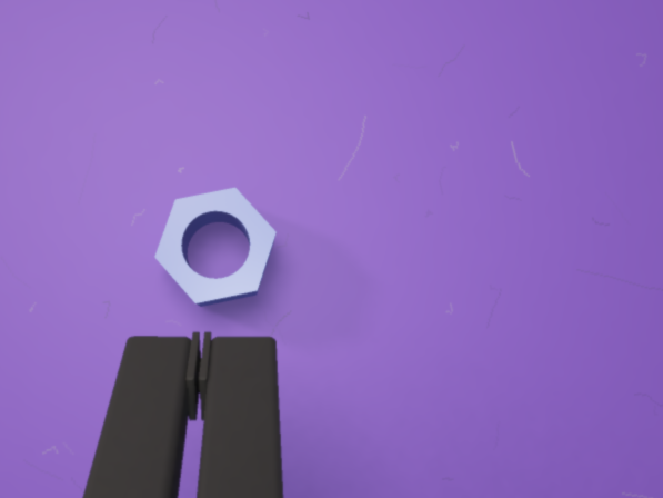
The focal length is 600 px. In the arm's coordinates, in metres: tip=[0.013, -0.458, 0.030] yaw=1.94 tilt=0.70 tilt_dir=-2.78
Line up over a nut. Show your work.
Nut: pixel (200, 217)
Going straight down, the gripper lands at: (218, 350)
Offset right in the image ≈ -0.005 m
Offset up in the image ≈ 0.040 m
Image right, in the arm's axes = (cos(yaw), sin(yaw)) = (cos(1.94), sin(1.94)) = (-0.361, 0.933)
Image up, in the arm's axes = (-sin(yaw), cos(yaw)) = (-0.933, -0.361)
Move = offset right × image right + offset up × image up = -0.005 × (-0.361, 0.933) + 0.040 × (-0.933, -0.361) = (-0.036, -0.019) m
New position = tip + move = (0.013, -0.458) + (-0.036, -0.019) = (-0.023, -0.477) m
Length of the move = √((-0.036)² + (-0.019)²) = 0.041 m
Lined up before moving (within 0.02 m)? 0.041 ≥ 0.02, so no
